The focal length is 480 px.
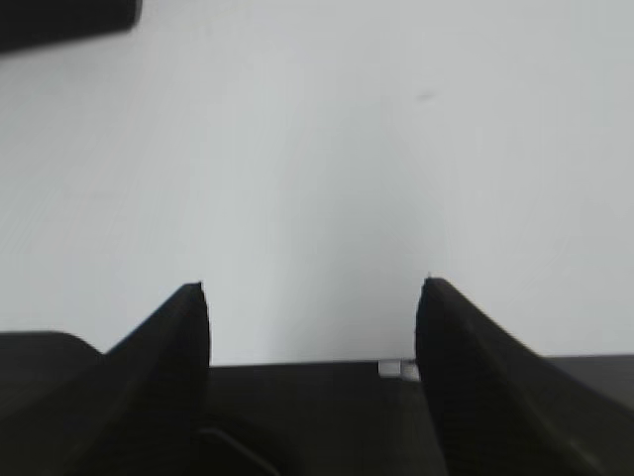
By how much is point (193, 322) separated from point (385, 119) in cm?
25.6

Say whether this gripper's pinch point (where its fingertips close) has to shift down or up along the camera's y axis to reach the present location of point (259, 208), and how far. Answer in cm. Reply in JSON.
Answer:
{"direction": "up", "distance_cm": 3.3}

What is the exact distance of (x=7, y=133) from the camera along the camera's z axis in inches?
13.31

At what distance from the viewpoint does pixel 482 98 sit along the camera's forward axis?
334 millimetres

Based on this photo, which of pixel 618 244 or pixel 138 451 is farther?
pixel 618 244

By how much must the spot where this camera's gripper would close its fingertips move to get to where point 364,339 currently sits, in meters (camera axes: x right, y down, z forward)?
(0.029, 0.049, 0.183)

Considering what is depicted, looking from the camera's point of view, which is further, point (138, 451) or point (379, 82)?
point (379, 82)

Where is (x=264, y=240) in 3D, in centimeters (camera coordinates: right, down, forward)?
(-3.6, 1.3, 31.9)

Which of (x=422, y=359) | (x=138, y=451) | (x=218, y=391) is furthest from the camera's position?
(x=218, y=391)

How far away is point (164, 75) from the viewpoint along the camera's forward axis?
0.343 m

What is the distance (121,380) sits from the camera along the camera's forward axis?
7.8 centimetres

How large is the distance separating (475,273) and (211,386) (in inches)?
7.03

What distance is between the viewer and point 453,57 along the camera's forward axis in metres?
0.340

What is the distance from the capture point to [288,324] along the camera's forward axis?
1.008 ft

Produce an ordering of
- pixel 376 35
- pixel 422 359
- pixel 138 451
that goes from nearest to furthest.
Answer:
pixel 138 451
pixel 422 359
pixel 376 35

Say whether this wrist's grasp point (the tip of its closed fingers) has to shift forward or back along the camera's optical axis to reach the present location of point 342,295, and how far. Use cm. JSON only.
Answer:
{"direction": "forward", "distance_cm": 18.9}

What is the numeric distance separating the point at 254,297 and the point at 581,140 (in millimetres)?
240

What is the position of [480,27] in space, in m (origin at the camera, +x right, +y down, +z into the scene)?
(0.113, -0.135, 0.343)

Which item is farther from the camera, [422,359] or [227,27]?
[227,27]

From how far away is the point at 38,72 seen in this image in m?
0.346

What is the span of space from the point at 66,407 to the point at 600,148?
1.139ft

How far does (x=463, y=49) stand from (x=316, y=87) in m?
0.106

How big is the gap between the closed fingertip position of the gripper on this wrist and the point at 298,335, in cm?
19.1

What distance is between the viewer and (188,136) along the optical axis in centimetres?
33.4

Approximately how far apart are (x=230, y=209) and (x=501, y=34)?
22.4 cm

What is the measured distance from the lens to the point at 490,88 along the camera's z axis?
0.335 m

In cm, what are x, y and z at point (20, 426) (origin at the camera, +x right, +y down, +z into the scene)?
(-4.0, 2.7, 6.5)
